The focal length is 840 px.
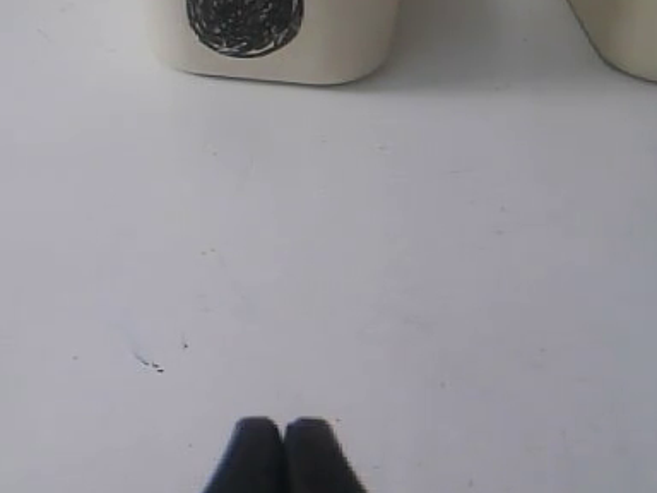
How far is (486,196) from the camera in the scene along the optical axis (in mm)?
431

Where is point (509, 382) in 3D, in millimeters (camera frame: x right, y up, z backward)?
(69, -52, -330)

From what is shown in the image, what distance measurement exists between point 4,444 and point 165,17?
275mm

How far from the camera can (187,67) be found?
50.1 cm

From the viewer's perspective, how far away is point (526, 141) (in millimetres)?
475

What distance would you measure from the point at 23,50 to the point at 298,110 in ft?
0.616

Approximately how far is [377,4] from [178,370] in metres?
0.259

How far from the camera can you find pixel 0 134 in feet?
1.478

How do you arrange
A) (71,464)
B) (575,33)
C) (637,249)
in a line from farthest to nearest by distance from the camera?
(575,33) → (637,249) → (71,464)

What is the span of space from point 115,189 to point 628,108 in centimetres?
30.0

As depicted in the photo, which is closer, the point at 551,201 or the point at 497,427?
the point at 497,427

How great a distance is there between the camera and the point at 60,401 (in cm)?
30.5

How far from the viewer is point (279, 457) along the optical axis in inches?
4.02

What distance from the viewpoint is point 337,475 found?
9.9 cm

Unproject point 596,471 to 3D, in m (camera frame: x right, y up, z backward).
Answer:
(0.092, -0.078, -0.299)

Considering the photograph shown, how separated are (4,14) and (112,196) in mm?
236

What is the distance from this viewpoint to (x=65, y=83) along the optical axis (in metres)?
0.500

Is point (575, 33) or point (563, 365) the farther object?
point (575, 33)

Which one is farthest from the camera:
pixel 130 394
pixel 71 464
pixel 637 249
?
pixel 637 249

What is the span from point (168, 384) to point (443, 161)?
208 mm

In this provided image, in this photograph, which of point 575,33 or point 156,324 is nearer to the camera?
point 156,324

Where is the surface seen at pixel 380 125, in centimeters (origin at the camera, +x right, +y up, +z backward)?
(2.9, 6.8, -48.0)

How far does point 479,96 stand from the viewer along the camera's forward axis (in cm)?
51.3
